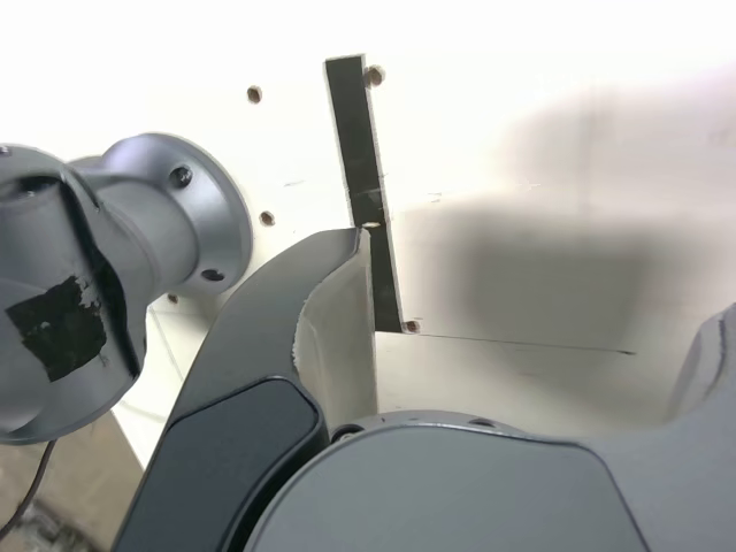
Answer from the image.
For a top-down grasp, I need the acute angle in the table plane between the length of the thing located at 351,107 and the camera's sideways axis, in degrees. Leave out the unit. 79
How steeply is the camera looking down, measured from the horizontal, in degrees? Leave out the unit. 55
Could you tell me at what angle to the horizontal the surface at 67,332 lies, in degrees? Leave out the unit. 88
